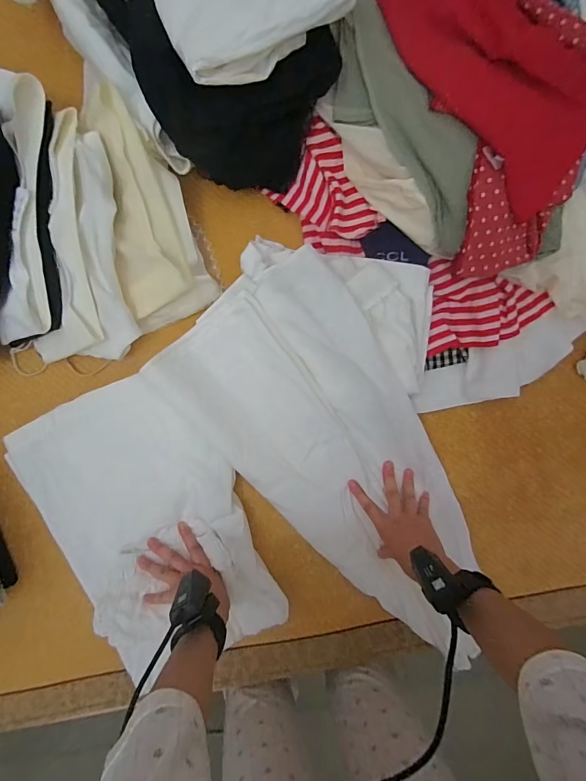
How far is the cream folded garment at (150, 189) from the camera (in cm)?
50.2
